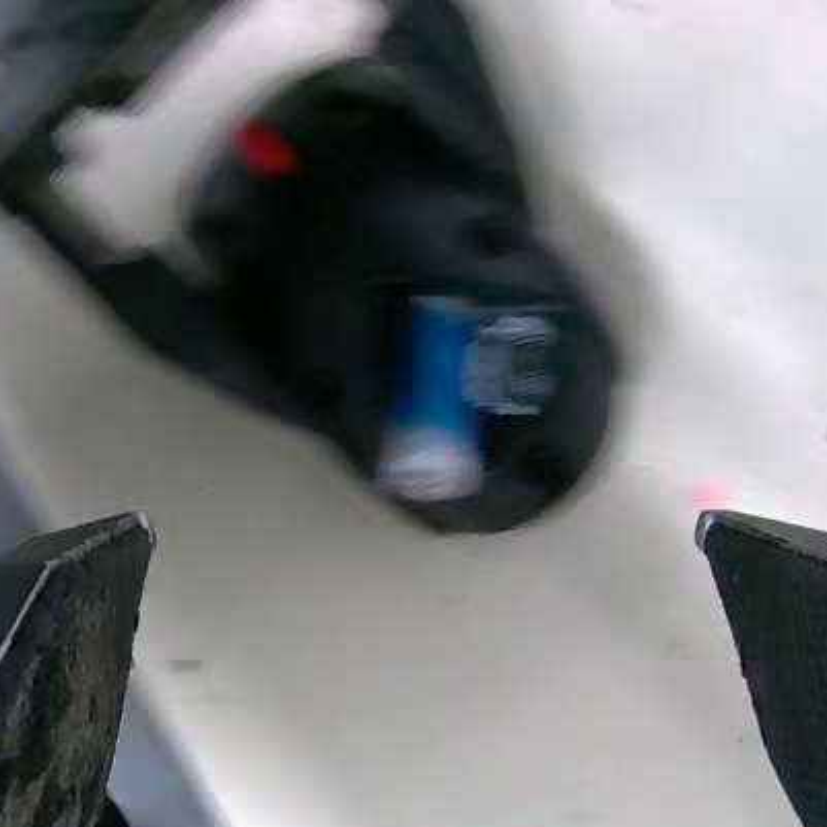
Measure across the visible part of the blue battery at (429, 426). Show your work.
True span ≈ 3.7 cm
Edge pixels: (429, 298), (429, 500)
Span in the image = 500 - 298 = 202 px
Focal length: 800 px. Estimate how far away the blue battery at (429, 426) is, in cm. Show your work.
Distance = focal length · true span / span in the image = 800 · 3.7 / 202 = 14.7 cm
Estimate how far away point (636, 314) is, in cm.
15.6
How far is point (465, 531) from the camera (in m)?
0.158
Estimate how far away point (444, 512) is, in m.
0.153
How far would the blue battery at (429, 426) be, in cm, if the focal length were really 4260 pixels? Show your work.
Distance = focal length · true span / span in the image = 4260 · 3.7 / 202 = 78.0 cm
